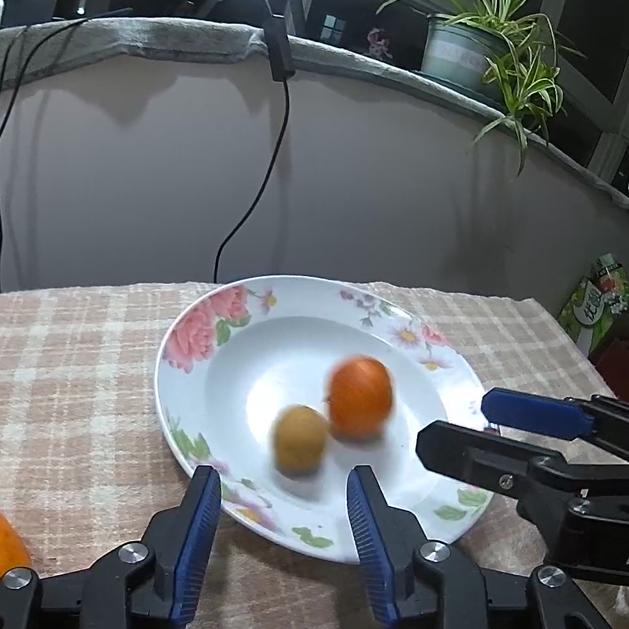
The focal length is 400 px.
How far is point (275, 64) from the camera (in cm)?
27.5
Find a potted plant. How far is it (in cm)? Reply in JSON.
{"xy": [520, 75], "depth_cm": 26.2}
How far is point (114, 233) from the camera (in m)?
0.383
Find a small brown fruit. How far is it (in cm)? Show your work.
Location: (300, 430)
Edges: (299, 405), (299, 474)
Size in pixels = 474 − 405 = 69 px
Real size ≈ 3.1 cm
Distance from the camera = focal length × real size ÷ size in pixels = 400 × 3.1 ÷ 69 = 18.0 cm
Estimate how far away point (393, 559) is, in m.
0.077
